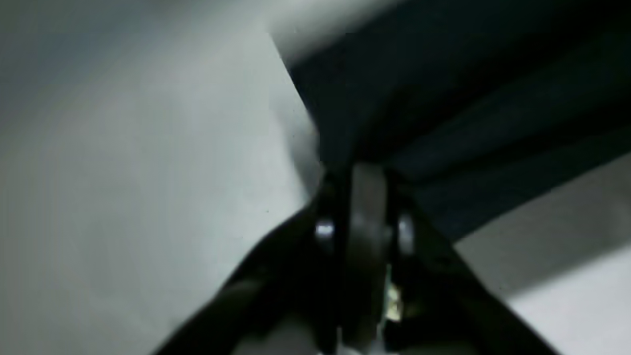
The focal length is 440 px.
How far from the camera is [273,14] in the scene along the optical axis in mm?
237

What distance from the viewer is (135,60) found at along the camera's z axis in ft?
0.819

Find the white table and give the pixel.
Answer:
(58, 235)

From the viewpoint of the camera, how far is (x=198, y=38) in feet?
0.800

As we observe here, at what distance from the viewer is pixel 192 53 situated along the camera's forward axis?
243mm

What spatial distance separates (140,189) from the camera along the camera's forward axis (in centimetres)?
23.6

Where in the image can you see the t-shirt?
[555,76]

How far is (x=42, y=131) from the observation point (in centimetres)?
25.4
